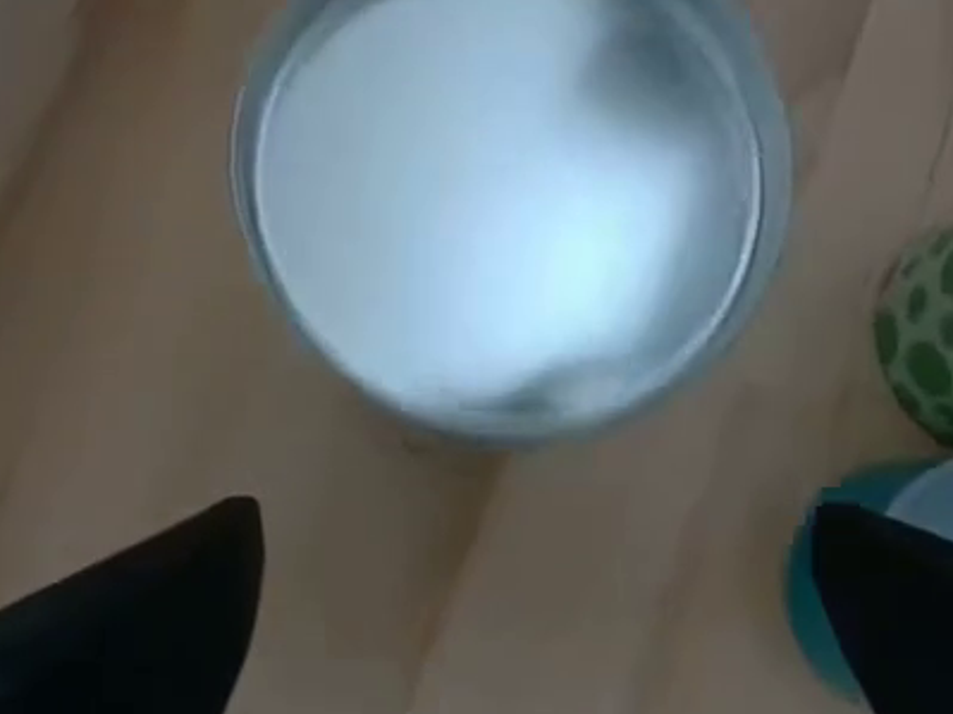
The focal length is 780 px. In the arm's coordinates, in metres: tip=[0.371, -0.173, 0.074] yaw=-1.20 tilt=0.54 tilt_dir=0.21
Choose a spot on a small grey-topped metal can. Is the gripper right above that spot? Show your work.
Small grey-topped metal can: at (512, 142)
Spot straight below the gripper: (497, 545)
Offset right in the image ≈ -0.009 m
Offset up in the image ≈ 0.049 m
Image right, in the arm's axes = (cos(yaw), sin(yaw)) = (cos(-1.20), sin(-1.20)) = (0.362, -0.932)
Image up, in the arm's axes = (-sin(yaw), cos(yaw)) = (0.932, 0.362)
Move = offset right * image right + offset up * image up = -0.009 * (0.362, -0.932) + 0.049 * (0.932, 0.362) = (0.042, 0.026) m
Goal = tip + move = (0.371, -0.173) + (0.042, 0.026) = (0.413, -0.147) m
Length of the move = sqrt(0.042^2 + 0.026^2) = 0.049 m
Lined up (within 0.02 m)? 0.049 >= 0.02, so no
